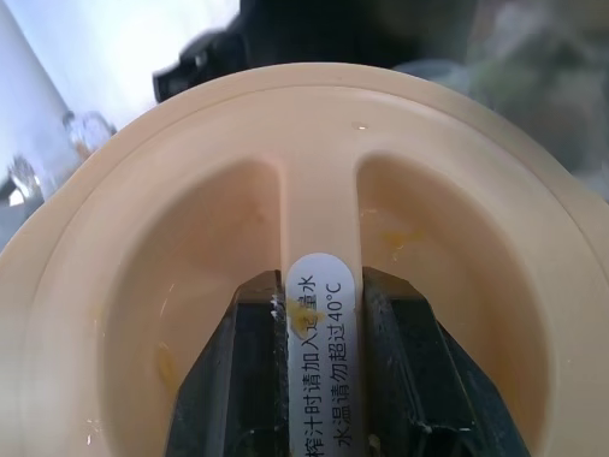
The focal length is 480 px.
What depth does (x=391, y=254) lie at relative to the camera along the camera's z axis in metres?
0.120

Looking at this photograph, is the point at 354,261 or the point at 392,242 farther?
the point at 392,242

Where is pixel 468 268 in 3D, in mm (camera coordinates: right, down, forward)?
(37, 9, 111)

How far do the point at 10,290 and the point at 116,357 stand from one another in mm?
30

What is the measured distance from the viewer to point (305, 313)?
84mm

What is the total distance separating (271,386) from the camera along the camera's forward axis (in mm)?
64

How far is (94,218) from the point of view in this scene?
0.105 meters

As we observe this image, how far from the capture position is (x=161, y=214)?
10.5 centimetres

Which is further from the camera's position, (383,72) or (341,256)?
(383,72)

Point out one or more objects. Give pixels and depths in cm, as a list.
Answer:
- lid (287,306): 8.5 cm
- glossy white sticker (321,372): 7.9 cm

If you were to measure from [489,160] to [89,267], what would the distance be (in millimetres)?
94

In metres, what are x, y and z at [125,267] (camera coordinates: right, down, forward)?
(-0.039, 0.008, 0.100)

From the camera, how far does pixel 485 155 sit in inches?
4.53

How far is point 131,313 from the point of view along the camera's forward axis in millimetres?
100

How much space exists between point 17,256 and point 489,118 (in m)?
0.117

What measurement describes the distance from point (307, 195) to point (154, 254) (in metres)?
0.037

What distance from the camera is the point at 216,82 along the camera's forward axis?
0.121m

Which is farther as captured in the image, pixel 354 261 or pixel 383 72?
pixel 383 72
